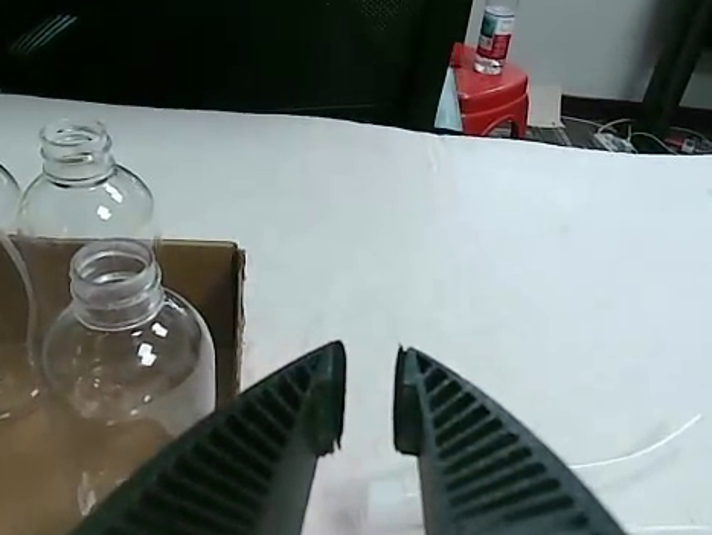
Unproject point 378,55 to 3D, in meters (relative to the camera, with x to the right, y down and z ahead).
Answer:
(0.020, -0.186, 0.602)

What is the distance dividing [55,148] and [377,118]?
484 mm

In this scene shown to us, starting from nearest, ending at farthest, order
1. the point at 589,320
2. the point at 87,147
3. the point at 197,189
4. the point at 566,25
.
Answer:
the point at 87,147
the point at 589,320
the point at 197,189
the point at 566,25

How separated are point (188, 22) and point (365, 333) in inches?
14.88

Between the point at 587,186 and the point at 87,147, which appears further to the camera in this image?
the point at 587,186

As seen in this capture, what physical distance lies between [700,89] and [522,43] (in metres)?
0.62

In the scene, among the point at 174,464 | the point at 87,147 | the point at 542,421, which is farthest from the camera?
the point at 542,421

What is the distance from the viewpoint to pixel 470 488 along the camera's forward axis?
92 millimetres

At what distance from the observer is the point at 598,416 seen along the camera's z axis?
0.918ft

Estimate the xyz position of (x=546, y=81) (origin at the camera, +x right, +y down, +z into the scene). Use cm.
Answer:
(64.4, -62.9, 229.2)

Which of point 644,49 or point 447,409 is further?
point 644,49

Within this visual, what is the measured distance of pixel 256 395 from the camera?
0.12 meters

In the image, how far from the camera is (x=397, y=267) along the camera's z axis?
34.5 cm

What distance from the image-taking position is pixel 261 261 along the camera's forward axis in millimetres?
340

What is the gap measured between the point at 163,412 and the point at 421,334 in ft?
0.54

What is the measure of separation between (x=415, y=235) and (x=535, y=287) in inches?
2.75

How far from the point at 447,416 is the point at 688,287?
29.5 centimetres

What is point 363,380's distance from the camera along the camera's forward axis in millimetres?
283

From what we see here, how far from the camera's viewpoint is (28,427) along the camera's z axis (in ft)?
0.81

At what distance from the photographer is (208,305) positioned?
0.882ft

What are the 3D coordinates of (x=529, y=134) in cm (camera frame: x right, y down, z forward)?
(56.3, -43.0, 220.0)

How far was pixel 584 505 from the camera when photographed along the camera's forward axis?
0.09 meters

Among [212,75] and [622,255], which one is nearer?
[622,255]
